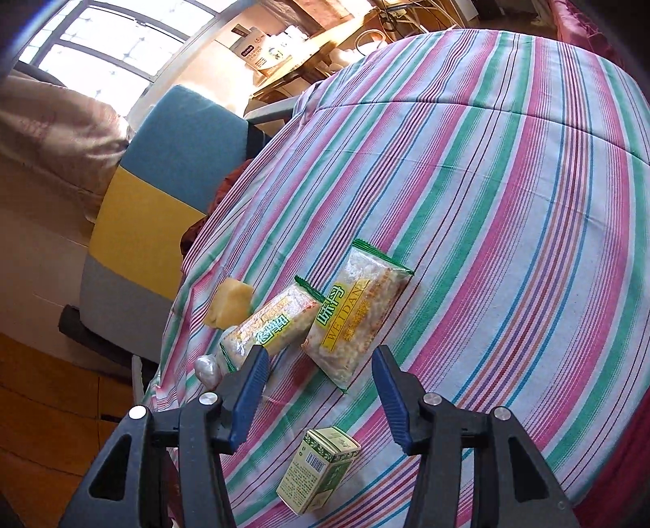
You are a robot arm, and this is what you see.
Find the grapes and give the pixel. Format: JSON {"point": null}
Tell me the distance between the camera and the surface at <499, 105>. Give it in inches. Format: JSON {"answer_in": 6.0}
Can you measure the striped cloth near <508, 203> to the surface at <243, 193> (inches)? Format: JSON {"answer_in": 16.7}
